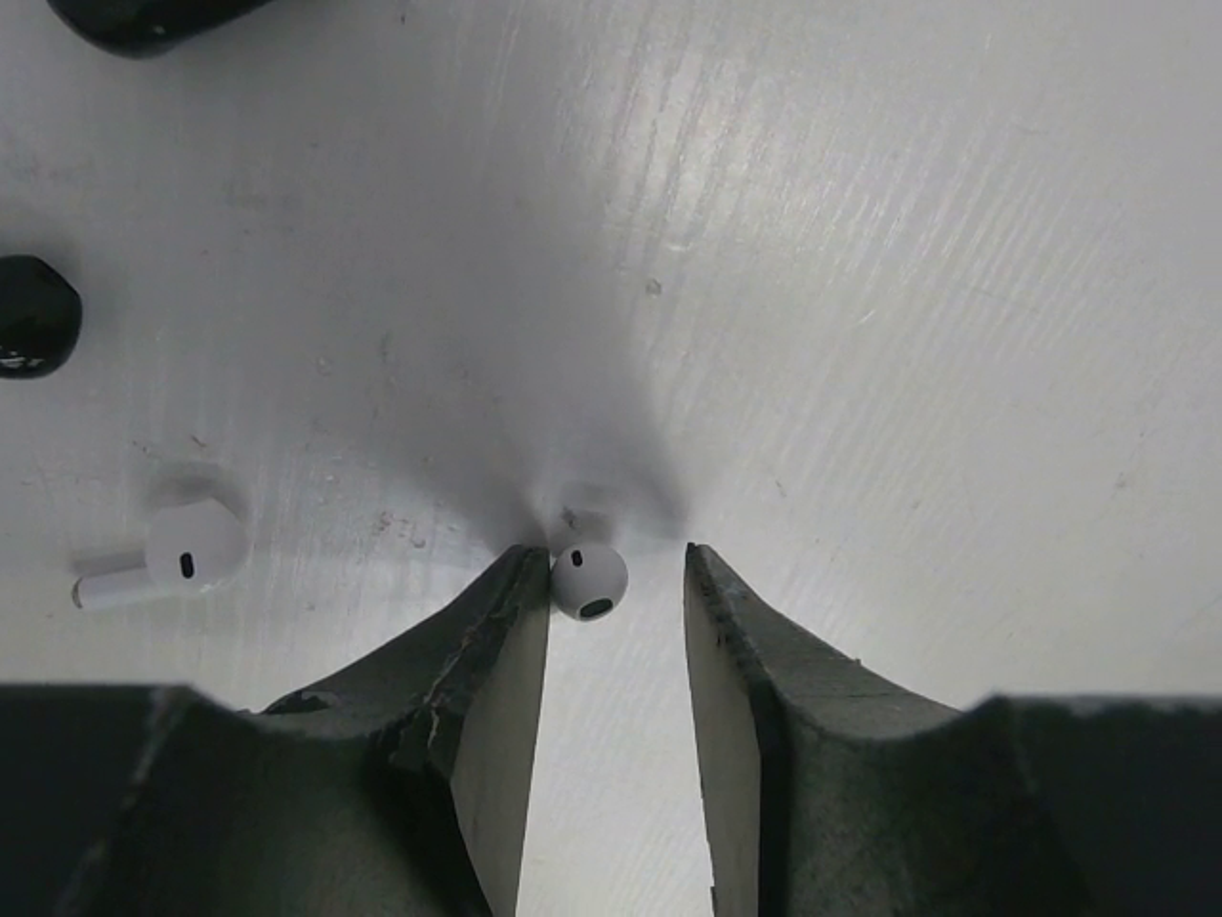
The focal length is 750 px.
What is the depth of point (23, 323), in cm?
9.7
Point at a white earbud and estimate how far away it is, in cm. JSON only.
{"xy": [197, 549], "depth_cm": 12.1}
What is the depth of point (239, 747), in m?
0.039
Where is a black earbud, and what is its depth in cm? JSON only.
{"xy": [41, 304], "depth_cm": 9.8}
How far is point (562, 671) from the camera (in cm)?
17.3
